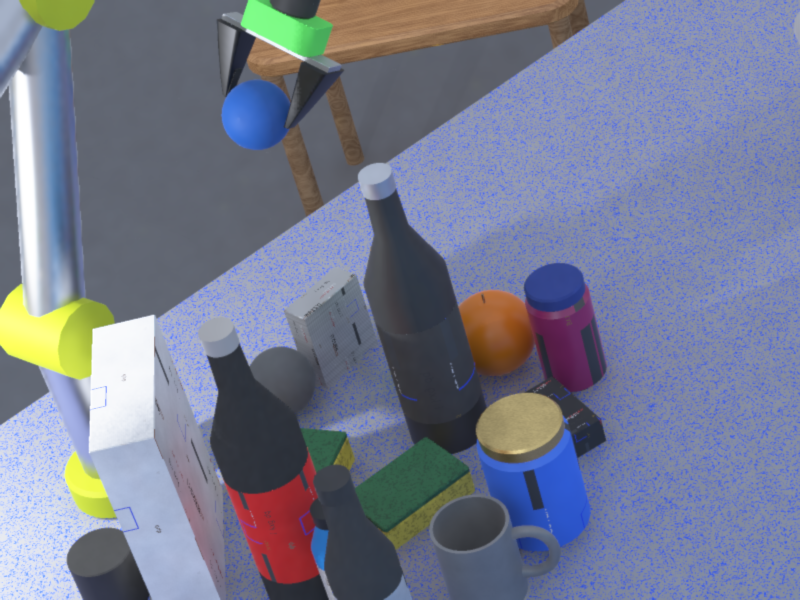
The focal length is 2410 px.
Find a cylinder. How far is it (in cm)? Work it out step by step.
Position in the image: (106, 567)
Edges: (76, 583), (134, 558)
Size in the image = √((134 − 76)² + (583 − 558)²) = 63 px
Actual size ≈ 5.5 cm
Depth = focal length × actual size / size in the image = 2410 × 5.5 / 63 = 210.4 cm
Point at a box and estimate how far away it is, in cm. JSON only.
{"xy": [156, 463], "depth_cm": 201.7}
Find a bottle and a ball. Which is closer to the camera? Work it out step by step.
Bottle: at (263, 469), depth ≈ 200.4 cm
Ball: at (286, 375), depth ≈ 227.9 cm
Compare the depths: 200.4 < 227.9
Closer to the camera: bottle
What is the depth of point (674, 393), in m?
2.220
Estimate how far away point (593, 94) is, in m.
2.612
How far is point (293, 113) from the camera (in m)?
2.257
